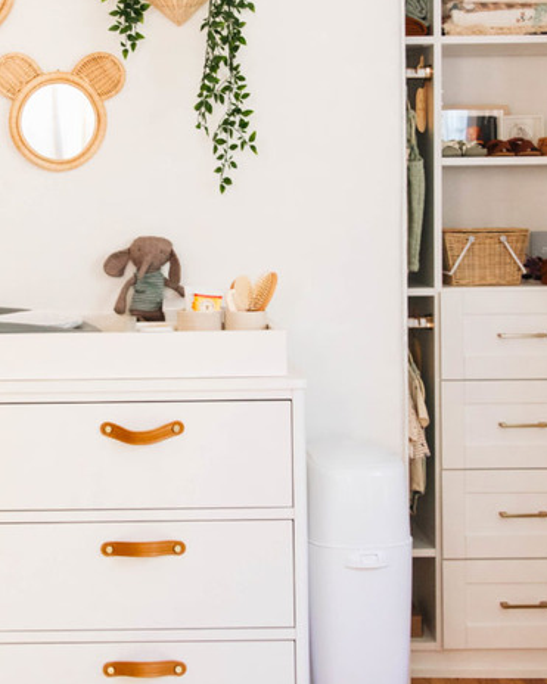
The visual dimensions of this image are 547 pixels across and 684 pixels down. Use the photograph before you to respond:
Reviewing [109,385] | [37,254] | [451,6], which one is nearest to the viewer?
[109,385]

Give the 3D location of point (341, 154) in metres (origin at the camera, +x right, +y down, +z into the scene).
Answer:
(0.17, -0.46, 2.87)

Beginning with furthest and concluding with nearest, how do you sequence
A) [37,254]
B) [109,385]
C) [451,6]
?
[451,6]
[37,254]
[109,385]

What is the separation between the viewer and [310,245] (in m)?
2.88

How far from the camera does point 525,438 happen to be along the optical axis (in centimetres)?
322

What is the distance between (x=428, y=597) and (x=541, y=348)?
2.66 feet

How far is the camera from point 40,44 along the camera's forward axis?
2.79m

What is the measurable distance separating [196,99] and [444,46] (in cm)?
97

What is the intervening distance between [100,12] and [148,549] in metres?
1.32

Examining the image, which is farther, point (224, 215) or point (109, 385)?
point (224, 215)

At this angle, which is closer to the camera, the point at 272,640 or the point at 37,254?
the point at 272,640

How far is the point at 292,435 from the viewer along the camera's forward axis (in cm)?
229

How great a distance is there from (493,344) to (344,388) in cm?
52

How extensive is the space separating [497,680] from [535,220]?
4.46ft

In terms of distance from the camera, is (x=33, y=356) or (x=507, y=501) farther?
(x=507, y=501)

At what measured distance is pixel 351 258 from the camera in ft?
9.47

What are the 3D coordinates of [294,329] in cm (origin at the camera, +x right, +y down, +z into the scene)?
(5, -3, 289)

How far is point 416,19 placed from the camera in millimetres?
3261

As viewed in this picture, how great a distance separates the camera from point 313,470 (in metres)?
2.55

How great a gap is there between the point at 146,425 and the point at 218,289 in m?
0.67

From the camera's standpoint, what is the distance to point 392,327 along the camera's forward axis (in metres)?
2.92

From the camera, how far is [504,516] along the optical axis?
3.21m

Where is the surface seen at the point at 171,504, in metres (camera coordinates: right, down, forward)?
(-0.20, 0.32, 2.28)
